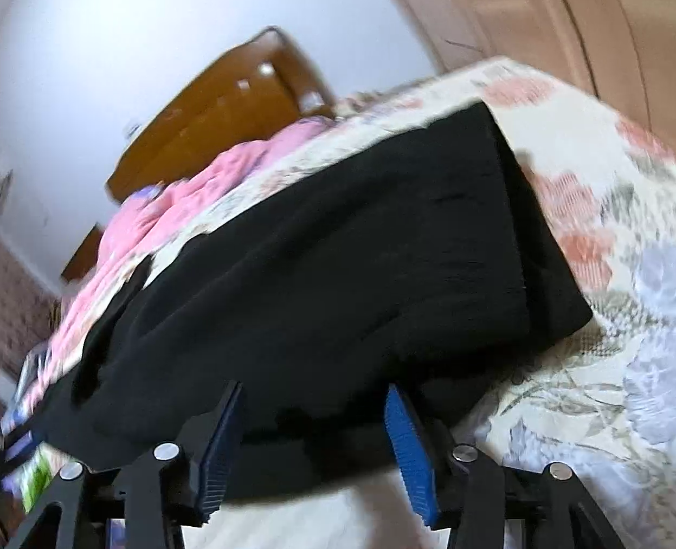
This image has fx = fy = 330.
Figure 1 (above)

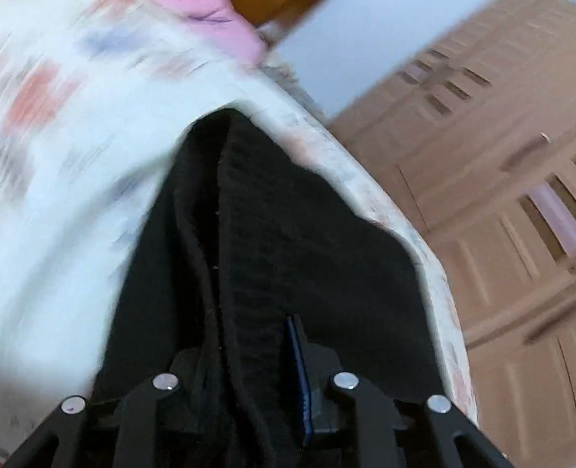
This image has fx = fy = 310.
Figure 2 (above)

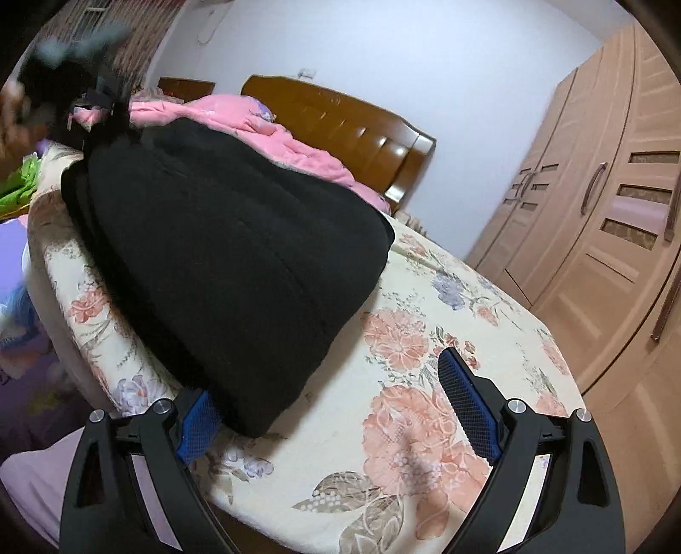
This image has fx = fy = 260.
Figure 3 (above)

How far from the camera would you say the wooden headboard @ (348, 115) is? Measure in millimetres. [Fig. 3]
1639
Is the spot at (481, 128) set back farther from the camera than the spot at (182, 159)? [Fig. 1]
No.
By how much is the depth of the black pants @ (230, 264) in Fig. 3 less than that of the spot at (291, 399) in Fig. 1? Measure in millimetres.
50
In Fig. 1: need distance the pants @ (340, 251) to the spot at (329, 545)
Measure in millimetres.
149
